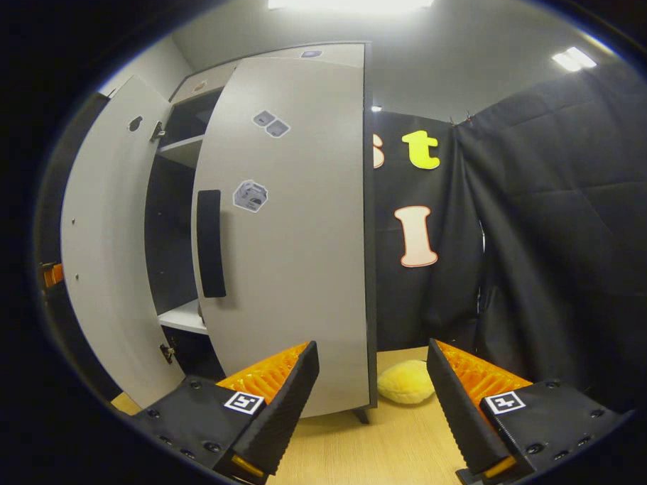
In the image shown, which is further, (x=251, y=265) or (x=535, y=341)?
(x=535, y=341)

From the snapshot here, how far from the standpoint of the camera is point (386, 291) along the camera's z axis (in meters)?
1.026

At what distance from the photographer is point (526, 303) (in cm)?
56.1

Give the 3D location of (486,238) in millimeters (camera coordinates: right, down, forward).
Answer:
(759, -30, 868)

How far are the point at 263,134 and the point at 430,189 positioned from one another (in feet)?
3.164

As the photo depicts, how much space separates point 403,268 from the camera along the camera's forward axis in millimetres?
1025

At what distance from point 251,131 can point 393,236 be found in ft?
2.829

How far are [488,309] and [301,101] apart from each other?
1.127 metres

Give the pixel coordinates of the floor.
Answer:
[373,451]

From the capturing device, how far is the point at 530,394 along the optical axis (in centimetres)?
4.0

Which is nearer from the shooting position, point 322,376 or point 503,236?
point 322,376

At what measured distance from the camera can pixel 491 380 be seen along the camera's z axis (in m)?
0.068

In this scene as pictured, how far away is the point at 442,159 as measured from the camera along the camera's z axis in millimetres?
1067

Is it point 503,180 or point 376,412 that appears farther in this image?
point 503,180

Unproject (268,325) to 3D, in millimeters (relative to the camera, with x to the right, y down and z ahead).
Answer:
(-96, 151, 346)

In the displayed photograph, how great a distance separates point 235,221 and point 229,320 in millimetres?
181

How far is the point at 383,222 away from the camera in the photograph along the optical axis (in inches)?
41.58

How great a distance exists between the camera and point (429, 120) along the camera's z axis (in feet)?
3.641
